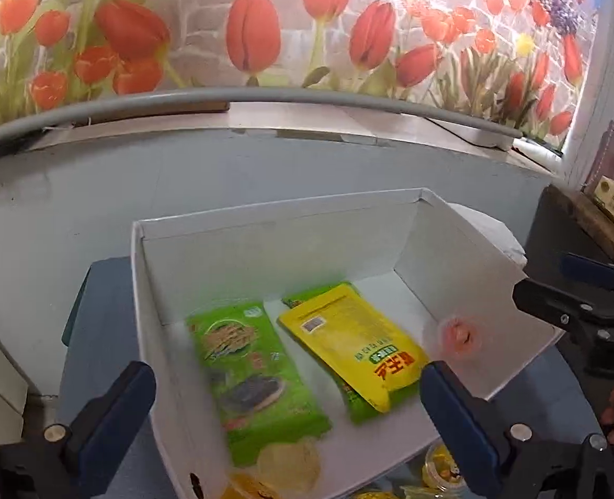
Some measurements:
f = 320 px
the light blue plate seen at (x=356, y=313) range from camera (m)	not in the image
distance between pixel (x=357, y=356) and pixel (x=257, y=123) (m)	0.31
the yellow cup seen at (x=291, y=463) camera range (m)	0.19
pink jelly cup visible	YES
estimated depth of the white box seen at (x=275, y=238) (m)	0.28
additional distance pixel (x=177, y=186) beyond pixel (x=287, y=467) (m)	0.20
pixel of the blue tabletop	(x=102, y=327)
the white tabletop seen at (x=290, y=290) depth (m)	not in view
